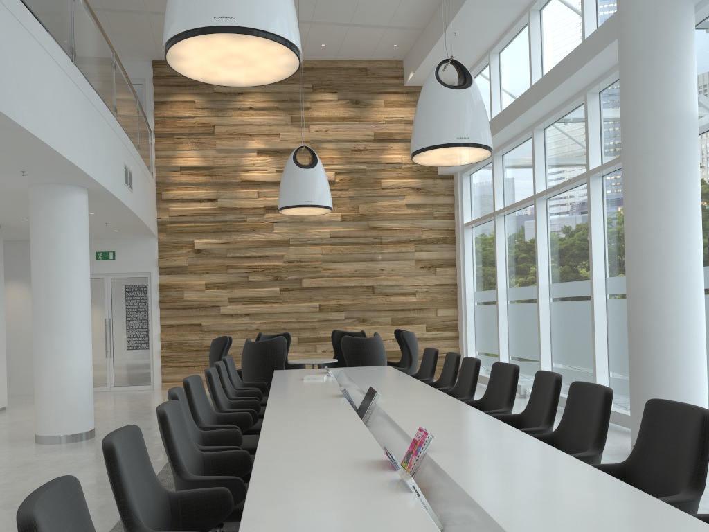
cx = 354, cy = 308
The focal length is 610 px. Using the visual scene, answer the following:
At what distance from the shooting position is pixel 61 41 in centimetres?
631

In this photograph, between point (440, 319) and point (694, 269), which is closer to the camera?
point (694, 269)

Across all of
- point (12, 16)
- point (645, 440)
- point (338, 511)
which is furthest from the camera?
point (12, 16)

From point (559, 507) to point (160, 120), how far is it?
1222 cm

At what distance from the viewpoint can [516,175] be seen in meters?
10.6

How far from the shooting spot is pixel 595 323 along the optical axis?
7.96 metres

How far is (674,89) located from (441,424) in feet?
12.9

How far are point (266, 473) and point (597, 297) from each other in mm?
6355

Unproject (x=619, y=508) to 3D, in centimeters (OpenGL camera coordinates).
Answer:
(92, -70, -214)

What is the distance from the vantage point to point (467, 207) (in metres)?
12.6

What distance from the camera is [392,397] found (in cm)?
508

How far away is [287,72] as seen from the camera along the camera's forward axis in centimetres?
416

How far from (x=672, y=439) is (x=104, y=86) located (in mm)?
7766

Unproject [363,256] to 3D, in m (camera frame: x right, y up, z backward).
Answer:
(0.18, 1.08, -12.75)

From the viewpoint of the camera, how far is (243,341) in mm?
12567

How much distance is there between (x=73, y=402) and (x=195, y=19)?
531cm

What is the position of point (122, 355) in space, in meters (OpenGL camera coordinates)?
(-4.74, -0.96, -12.53)

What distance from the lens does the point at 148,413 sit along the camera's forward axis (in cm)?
939

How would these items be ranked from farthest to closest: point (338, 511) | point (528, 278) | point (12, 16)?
point (528, 278) > point (12, 16) > point (338, 511)

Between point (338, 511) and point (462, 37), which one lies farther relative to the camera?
point (462, 37)

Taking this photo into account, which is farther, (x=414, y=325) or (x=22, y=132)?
(x=414, y=325)

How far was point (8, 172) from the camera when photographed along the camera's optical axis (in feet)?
22.0

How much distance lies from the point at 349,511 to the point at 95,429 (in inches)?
273
